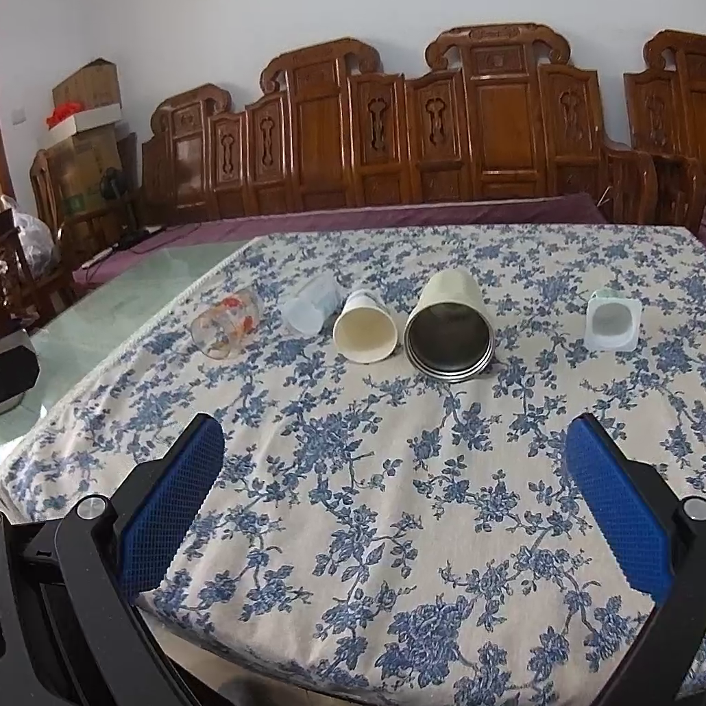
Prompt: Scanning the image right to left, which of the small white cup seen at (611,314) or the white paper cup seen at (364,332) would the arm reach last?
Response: the white paper cup

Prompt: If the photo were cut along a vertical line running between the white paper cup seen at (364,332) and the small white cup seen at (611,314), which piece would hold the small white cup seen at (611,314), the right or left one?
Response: right

